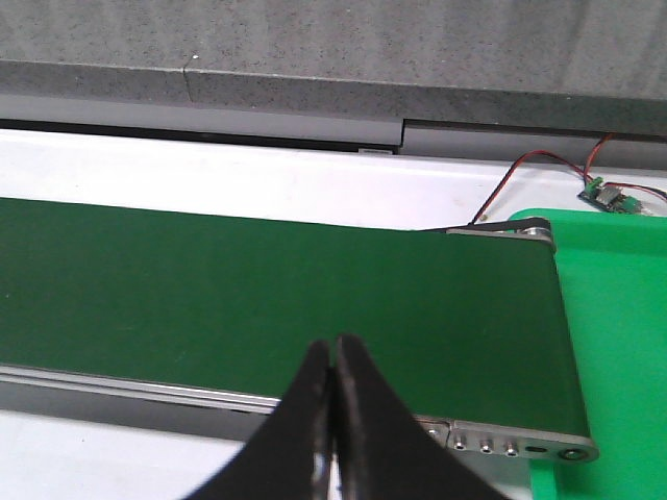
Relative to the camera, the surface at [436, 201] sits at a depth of 51.6 cm.
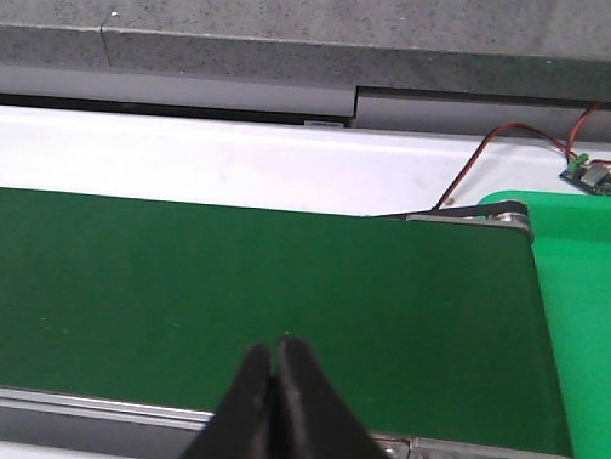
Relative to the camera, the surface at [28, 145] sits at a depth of 54.4 cm.
